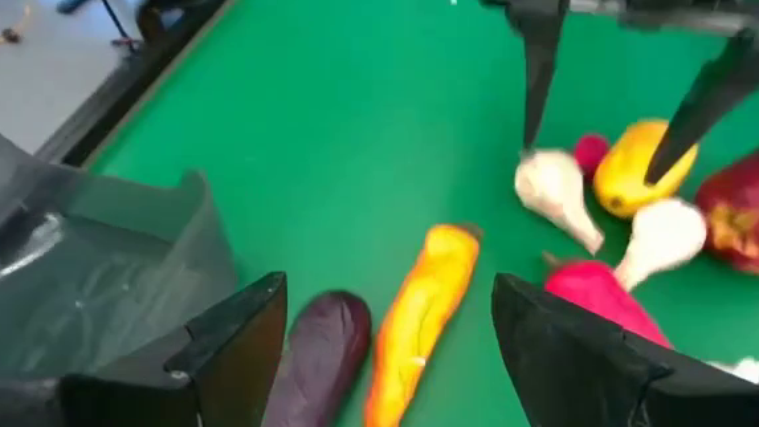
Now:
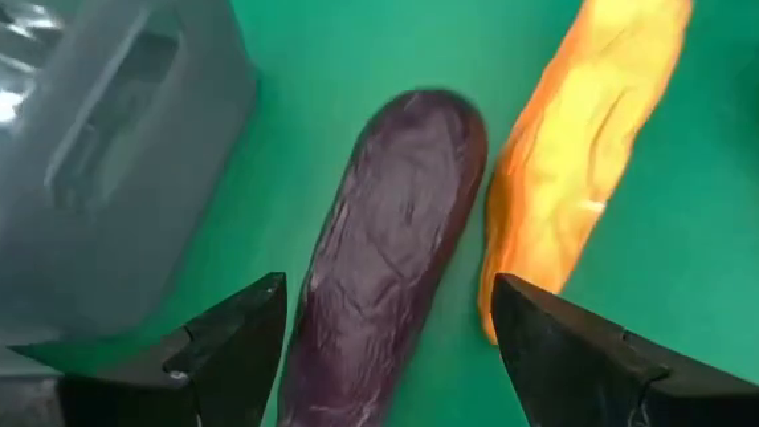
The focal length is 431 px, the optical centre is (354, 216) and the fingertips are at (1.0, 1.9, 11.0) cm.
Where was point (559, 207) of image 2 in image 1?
[401, 362]
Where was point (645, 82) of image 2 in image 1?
[449, 290]
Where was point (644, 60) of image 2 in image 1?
[450, 278]
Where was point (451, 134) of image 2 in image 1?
[343, 320]
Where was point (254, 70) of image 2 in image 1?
[237, 262]
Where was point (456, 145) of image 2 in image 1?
[345, 326]
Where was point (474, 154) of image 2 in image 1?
[358, 332]
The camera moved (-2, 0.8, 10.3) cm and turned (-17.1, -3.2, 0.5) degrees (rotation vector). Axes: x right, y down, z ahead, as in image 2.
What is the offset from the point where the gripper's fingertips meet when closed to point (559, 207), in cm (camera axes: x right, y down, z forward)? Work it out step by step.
In image 1: (401, 362)
Lens distortion: small
Corrected for the turn = (401, 362) rotated by (17.1, 3.2, -0.5) degrees = (423, 228)
Shift in x = 423 - 559 = -136 px
Pixels from centre = 423 - 354 = 69 px
Depth = (focal length * move right - pixels from centre * move ahead) / shift = (431 * (-2) - 69 * 10.3) / (-136) = (-862 - 710.7) / (-136) = -1572.7 / (-136) = 11.6 cm
Right of the camera = (x - centre x) * depth / focal length = (559 - 354) * 11.6 / 431 = 5.5 cm
Down from the camera = (y - centre y) * depth / focal length = (207 - 216) * 11.6 / 431 = -0.2 cm
Offset = (right, down, depth) - fingertips = (5.5, -0.2, 11.6) - (1.0, 1.9, 11.0) = (4.5, -2.1, 0.6) cm
Between the fingers? no
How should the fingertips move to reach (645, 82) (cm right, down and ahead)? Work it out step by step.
In image 1: (449, 290)
Lens distortion: small
Corrected for the turn = (449, 290) rotated by (17.1, 3.2, -0.5) degrees = (474, 159)
Shift in x = 474 - 645 = -171 px
Pixels from centre = 474 - 354 = 120 px
Depth = (focal length * move right - pixels from centre * move ahead) / shift = (431 * (-2) - 120 * 10.3) / (-171) = (-862 - 1236) / (-171) = -2098 / (-171) = 12.3 cm
Right of the camera = (x - centre x) * depth / focal length = (645 - 354) * 12.3 / 431 = 8.3 cm
Down from the camera = (y - centre y) * depth / focal length = (82 - 216) * 12.3 / 431 = -3.8 cm
Offset = (right, down, depth) - fingertips = (8.3, -3.8, 12.3) - (1.0, 1.9, 11.0) = (7.3, -5.7, 1.3) cm
Between the fingers? no
